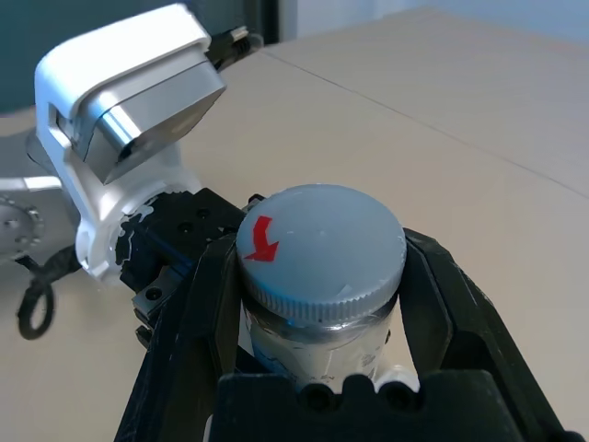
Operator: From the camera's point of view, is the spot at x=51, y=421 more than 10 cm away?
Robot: yes
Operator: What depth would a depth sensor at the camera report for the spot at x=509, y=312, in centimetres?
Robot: 30.6 cm
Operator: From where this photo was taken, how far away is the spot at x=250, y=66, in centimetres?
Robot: 75.0 cm
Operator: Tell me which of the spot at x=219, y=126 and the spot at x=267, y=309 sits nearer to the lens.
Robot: the spot at x=267, y=309
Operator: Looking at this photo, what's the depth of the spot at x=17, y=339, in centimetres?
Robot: 27.7 cm
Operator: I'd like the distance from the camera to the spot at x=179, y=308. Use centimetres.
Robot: 8.7 cm
